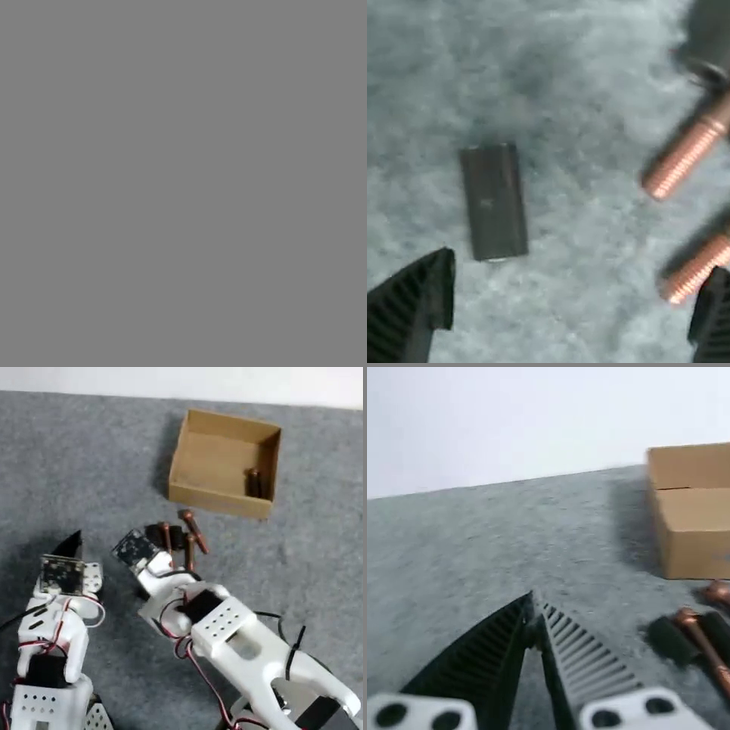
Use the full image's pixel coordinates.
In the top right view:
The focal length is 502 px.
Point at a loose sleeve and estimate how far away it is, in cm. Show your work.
Position in the image: (494, 201)
Edge pixels: (487, 144), (502, 258)
Span in the image = sqrt((502 - 487)^2 + (258 - 144)^2) = 115 px
Real span ≈ 3.3 cm
Depth = focal length * real span / span in the image = 502 * 3.3 / 115 = 14.4 cm
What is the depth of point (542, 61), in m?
0.158
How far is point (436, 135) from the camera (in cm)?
15.5
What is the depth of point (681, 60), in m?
0.154
